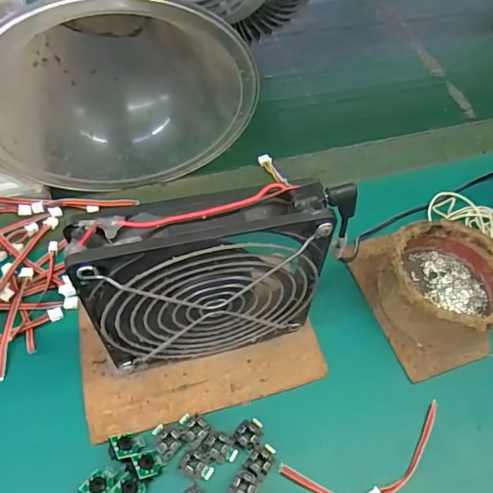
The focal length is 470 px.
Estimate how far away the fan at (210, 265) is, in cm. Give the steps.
Edge pixels: (64, 260), (355, 213)
Real size: about 16.0 cm
Size in pixels = sqrt((355 - 64)^2 + (260 - 213)^2) = 295 px
Distance = focal length * real size / size in pixels = 470 * 16.0 / 295 = 25.5 cm
